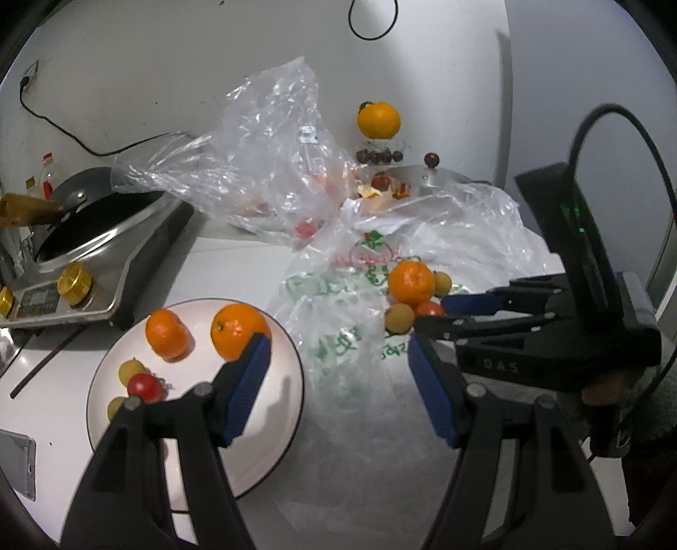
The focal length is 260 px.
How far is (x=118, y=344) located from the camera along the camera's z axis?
158 mm

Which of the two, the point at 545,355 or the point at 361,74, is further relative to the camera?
the point at 361,74

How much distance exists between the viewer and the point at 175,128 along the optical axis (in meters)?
0.451

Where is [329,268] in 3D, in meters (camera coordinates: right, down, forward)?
(-0.006, -0.006, 0.268)

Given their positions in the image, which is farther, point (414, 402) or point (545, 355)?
point (414, 402)

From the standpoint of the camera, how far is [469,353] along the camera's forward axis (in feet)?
0.382

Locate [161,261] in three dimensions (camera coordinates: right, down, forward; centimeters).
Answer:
(-26.1, -1.8, 32.3)

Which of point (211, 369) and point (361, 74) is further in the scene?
point (361, 74)

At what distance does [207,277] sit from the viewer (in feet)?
0.968

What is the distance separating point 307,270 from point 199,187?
226mm

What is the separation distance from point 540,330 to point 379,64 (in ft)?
2.292

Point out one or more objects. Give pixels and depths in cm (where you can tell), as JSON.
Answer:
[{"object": "black pan", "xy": [91, 236]}, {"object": "pot lid", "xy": [436, 176], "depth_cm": 42.4}, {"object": "tomato", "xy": [141, 385], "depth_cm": 13.1}, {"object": "white plate", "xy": [262, 427], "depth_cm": 13.8}, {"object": "crumpled clear bag", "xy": [262, 152]}, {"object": "orange", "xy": [378, 119], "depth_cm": 47.2}]

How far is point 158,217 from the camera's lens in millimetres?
268

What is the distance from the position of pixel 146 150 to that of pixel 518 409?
531 millimetres

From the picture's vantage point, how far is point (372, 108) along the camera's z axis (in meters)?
0.473

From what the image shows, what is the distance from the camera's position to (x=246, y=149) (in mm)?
283

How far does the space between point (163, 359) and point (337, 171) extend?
327mm

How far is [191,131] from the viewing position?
47.1 cm
